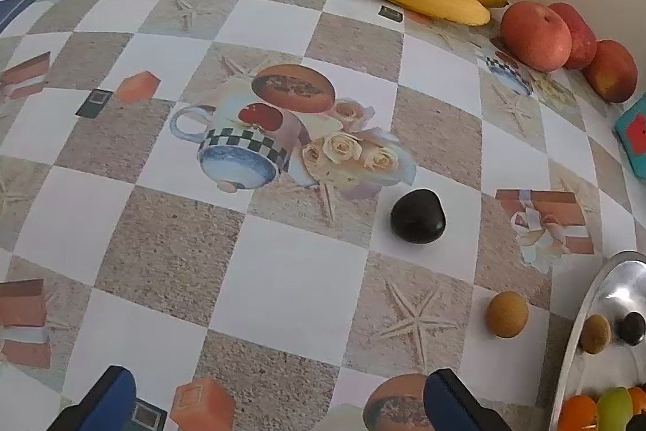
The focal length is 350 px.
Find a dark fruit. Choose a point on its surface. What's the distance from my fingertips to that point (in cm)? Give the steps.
Where the fingertips would meet: pixel (275, 357), depth: about 13.1 cm
Dark fruit: pixel (417, 215), depth: about 16.3 cm
Forward = object depth - fingertip depth = 16.3 - 13.1 = 3.2 cm
Right of the fingertips: about 7.1 cm
Down from the fingertips: about -6.1 cm
Total distance = sqrt(forward^2 + right^2 + down^2) = sqrt(3.2^2 + 7.1^2 + (-6.1)^2) = 9.9 cm
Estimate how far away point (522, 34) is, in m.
0.200
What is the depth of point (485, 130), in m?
0.201
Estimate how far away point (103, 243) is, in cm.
17.3
